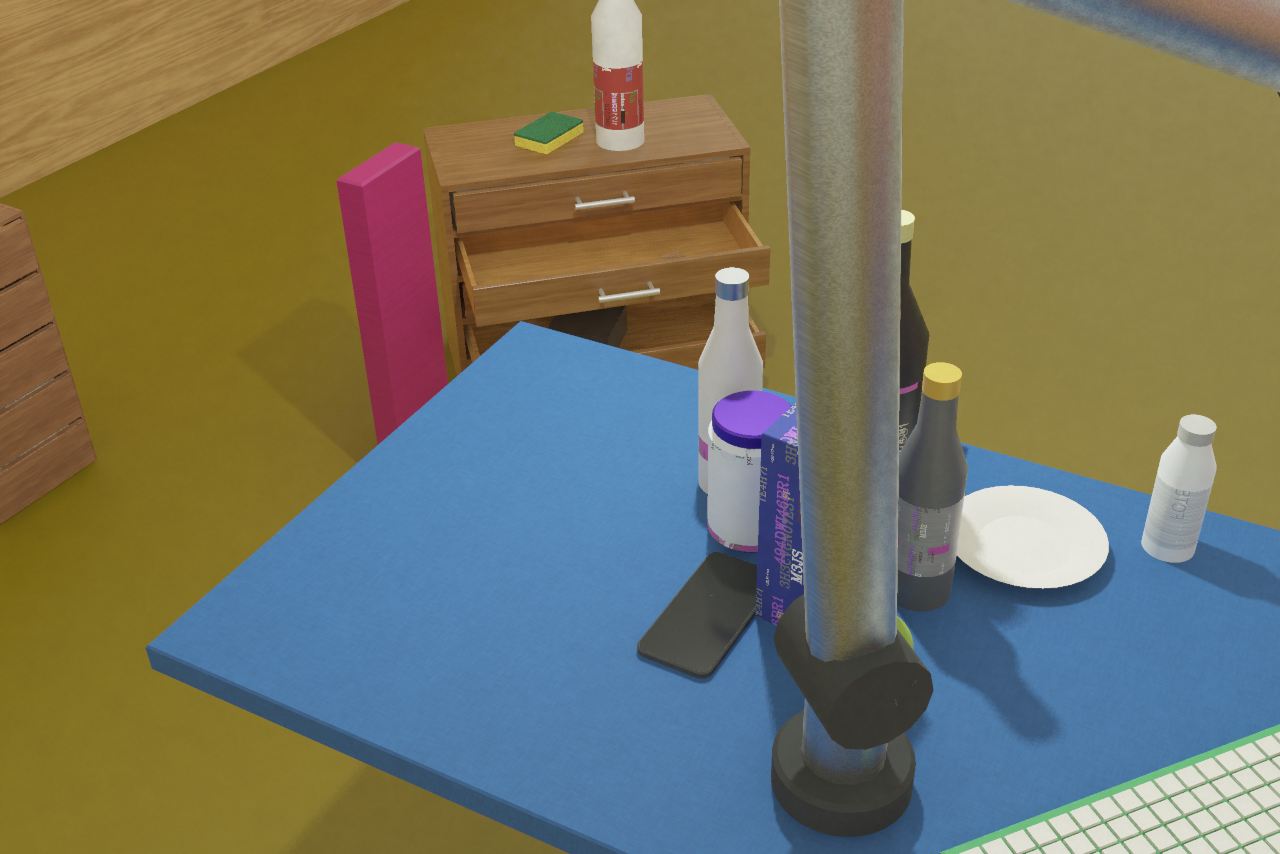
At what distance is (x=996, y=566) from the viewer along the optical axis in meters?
1.305

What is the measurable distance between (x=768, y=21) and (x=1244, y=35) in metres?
3.749

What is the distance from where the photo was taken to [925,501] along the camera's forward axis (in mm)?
1202

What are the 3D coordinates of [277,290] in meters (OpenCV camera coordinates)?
(-0.788, -0.297, 3.151)

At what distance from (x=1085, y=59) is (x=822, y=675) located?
3543 mm

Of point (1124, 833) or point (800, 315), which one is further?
point (1124, 833)

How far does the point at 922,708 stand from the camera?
102.6cm

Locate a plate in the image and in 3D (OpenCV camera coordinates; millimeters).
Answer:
(1030,537), at (362, 102, 1344)

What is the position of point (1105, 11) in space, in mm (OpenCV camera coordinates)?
(252, -225, 784)

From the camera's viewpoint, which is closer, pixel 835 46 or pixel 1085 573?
pixel 835 46

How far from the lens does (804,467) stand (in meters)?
0.917

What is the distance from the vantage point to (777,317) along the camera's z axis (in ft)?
9.893

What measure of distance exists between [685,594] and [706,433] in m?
0.169

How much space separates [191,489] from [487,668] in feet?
4.963

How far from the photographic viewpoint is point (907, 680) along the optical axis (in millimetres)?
1003

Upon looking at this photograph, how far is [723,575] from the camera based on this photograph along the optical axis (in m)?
1.303

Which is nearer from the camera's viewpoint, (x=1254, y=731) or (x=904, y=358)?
(x=1254, y=731)

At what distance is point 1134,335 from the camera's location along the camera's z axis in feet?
9.610
